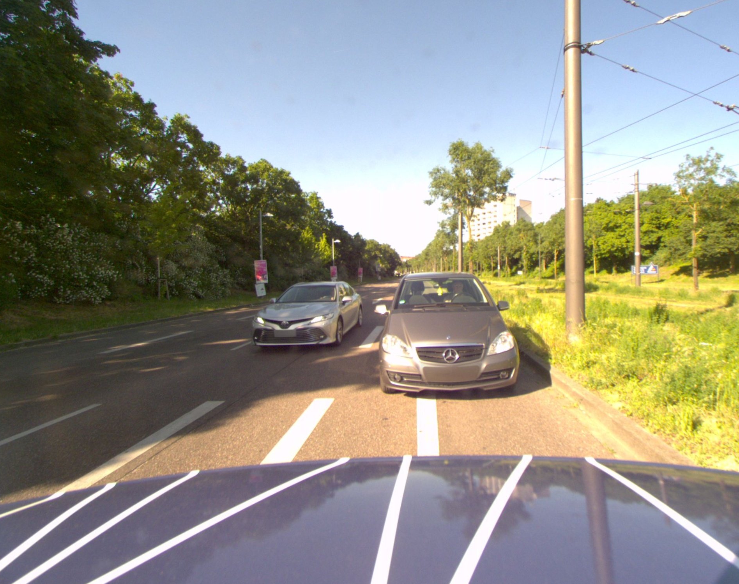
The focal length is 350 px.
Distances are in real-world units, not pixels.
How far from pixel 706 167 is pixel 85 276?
3071 centimetres

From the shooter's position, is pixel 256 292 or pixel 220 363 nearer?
pixel 220 363

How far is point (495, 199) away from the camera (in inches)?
644

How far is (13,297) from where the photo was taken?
1327cm

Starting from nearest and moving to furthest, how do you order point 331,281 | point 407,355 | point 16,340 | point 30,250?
point 407,355
point 16,340
point 30,250
point 331,281

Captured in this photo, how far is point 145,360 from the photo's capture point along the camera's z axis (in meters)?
8.38

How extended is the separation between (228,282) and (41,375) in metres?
19.5

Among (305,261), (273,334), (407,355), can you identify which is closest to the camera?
(407,355)

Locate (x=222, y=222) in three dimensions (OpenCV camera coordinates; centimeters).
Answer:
(-1146, -556, 2968)

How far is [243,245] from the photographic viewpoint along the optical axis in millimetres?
33264

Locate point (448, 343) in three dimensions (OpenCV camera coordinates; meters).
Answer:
(0.99, 0.62, 4.26)

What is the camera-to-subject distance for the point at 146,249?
19.6 metres

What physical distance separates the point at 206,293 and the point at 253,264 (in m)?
7.91

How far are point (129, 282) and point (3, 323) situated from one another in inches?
228

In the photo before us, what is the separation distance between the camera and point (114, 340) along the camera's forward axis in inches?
463

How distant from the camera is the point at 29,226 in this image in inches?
672

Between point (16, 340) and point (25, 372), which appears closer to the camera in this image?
point (25, 372)

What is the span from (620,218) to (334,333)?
50161mm

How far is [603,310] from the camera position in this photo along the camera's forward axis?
9.58 meters

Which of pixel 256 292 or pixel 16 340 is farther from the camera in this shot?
pixel 256 292

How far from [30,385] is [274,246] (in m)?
30.9

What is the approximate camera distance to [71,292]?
1576 cm

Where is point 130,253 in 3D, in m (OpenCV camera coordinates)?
(-12.90, -2.15, 21.03)
